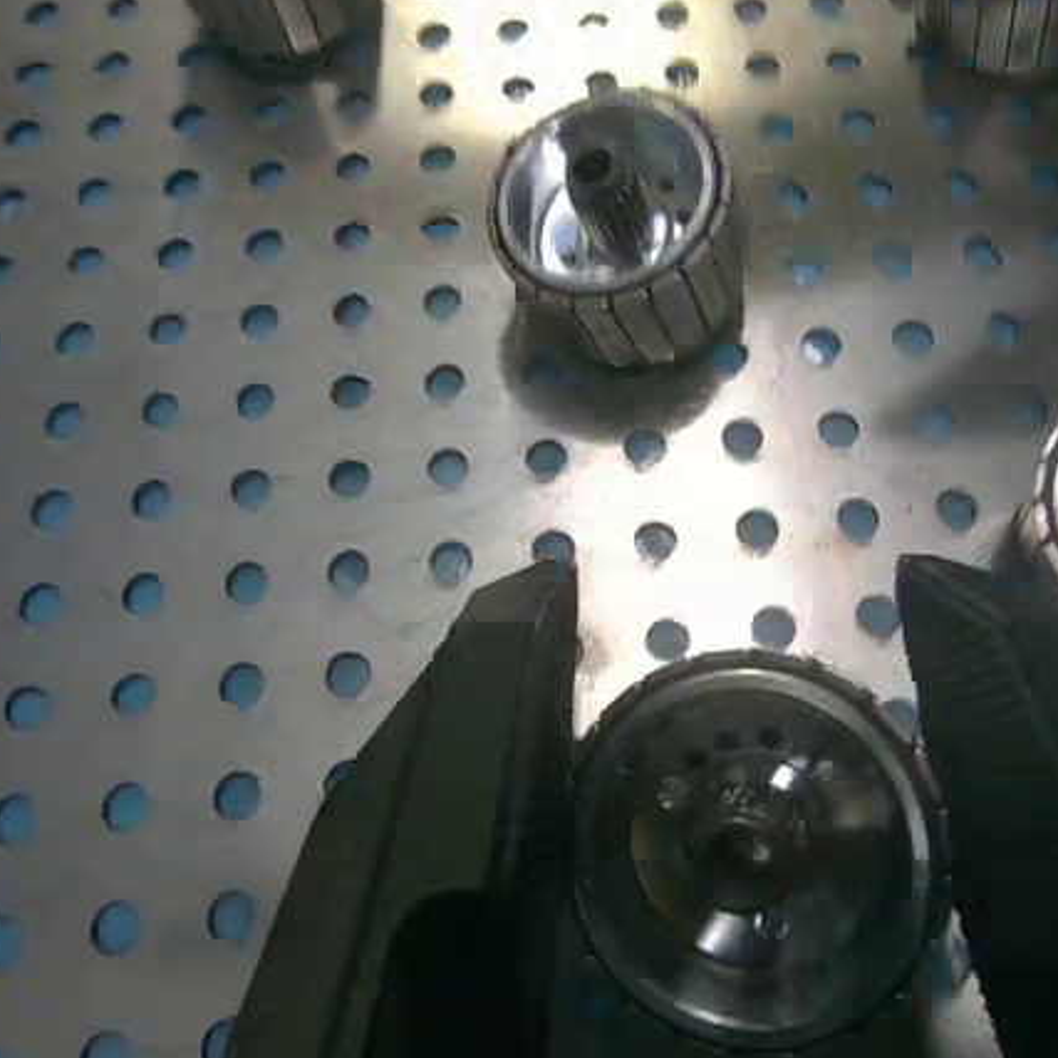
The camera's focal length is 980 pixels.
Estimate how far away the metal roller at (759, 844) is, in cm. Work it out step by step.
Actual size ≈ 4.0 cm
Endpoints: (759, 652), (759, 1046)
Size in pixels = 1046 - 652 = 394 px
Distance = focal length · actual size / size in pixels = 980 · 4.0 / 394 = 9.9 cm
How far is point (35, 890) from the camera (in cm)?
12.7
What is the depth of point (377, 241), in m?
0.165
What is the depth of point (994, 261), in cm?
16.1
